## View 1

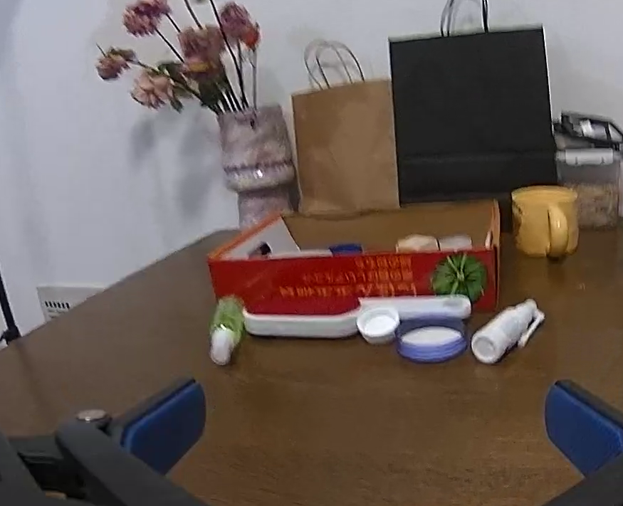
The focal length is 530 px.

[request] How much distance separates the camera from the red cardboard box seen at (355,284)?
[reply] 563 mm.
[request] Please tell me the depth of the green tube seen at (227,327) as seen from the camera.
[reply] 531 mm.
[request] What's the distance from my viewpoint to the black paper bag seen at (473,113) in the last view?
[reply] 773 mm.
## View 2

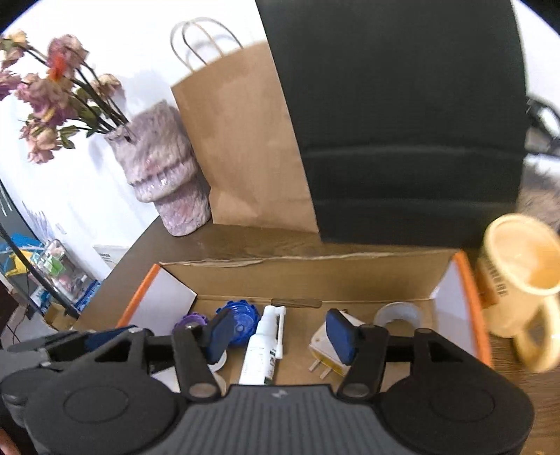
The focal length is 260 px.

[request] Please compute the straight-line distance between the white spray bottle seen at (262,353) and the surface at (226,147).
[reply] 282 mm.
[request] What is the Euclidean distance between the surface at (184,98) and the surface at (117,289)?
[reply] 359 mm.
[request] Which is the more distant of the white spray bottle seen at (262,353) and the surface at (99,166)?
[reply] The surface at (99,166).
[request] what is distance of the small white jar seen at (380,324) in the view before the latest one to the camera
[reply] 500 mm.
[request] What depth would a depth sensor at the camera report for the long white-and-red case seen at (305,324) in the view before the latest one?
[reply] 525 mm.
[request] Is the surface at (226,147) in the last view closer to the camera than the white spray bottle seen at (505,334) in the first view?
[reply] Yes.
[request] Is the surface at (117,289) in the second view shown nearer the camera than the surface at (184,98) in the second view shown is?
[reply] No.
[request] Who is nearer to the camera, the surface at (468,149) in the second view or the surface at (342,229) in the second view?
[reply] The surface at (468,149) in the second view.
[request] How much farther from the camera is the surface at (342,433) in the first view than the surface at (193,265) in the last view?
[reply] 82 mm.
